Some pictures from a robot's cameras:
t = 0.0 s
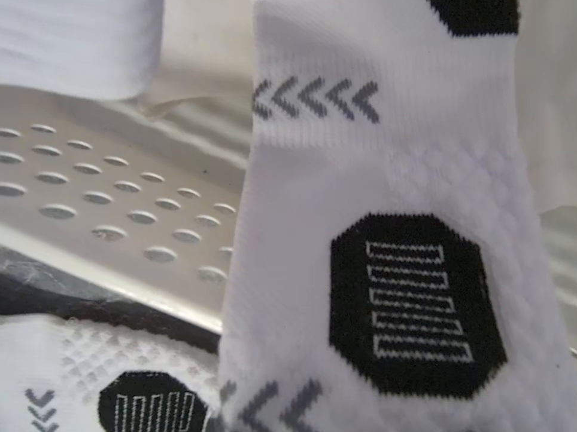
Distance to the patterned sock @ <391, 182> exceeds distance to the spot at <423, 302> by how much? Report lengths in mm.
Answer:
22
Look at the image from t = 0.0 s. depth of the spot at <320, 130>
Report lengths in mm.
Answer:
127
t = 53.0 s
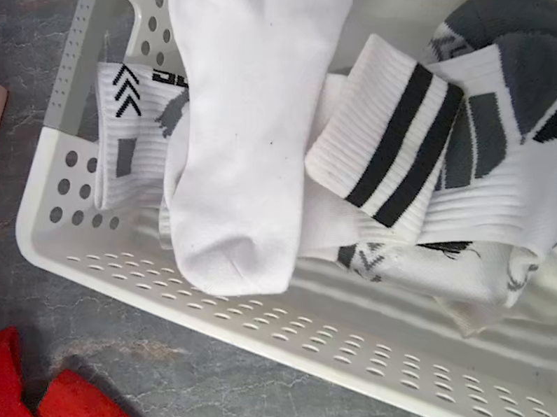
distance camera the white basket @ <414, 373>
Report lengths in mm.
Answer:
216
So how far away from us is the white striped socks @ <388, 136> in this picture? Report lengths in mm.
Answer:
211
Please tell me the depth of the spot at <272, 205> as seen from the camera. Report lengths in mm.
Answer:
214
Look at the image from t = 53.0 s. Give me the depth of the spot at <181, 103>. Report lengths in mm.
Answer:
289
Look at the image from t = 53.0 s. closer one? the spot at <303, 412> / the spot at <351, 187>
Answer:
spot at <351, 187>
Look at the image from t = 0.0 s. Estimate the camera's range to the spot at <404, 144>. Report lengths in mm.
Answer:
122
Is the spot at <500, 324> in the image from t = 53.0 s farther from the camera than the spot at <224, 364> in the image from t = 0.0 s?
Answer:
yes
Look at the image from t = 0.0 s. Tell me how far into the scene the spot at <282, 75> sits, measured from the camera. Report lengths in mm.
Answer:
132
